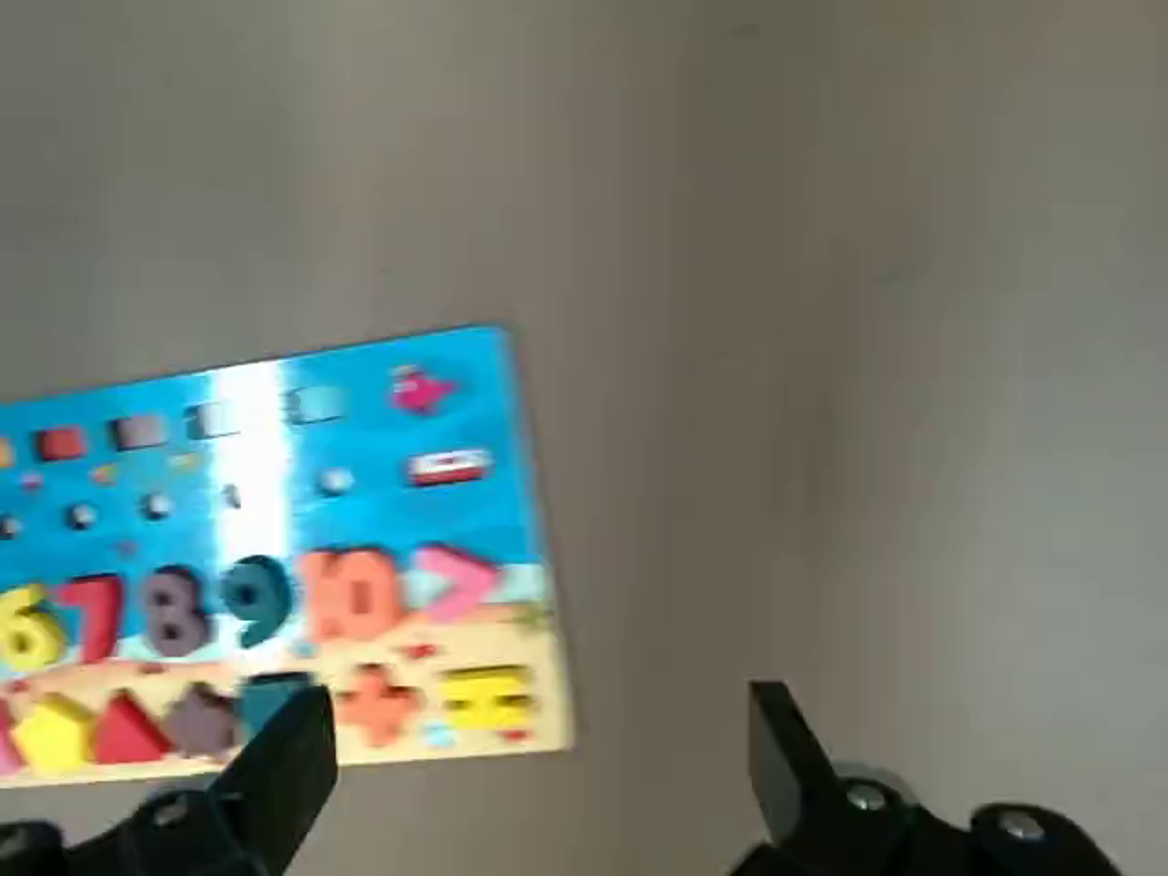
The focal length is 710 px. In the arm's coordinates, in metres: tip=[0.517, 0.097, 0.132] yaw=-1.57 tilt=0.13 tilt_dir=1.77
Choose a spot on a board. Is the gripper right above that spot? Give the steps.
Board: at (422, 458)
Where the gripper would land: (606, 533)
Error right in the image ~ -0.072 m
Error up in the image ~ 0.030 m
Image right, in the arm's axes = (cos(yaw), sin(yaw)) = (cos(-1.57), sin(-1.57)) = (0.001, -1.000)
Image up, in the arm's axes = (-sin(yaw), cos(yaw)) = (1.000, 0.001)
Move = error right * image right + error up * image up = -0.072 * (0.001, -1.000) + 0.030 * (1.000, 0.001) = (0.030, 0.072) m
Goal = tip + move = (0.517, 0.097) + (0.030, 0.072) = (0.547, 0.169) m
Length of the move = sqrt(0.030**2 + 0.072**2) = 0.078 m
Lined up (within 0.02 m)? 0.078 >= 0.02, so no
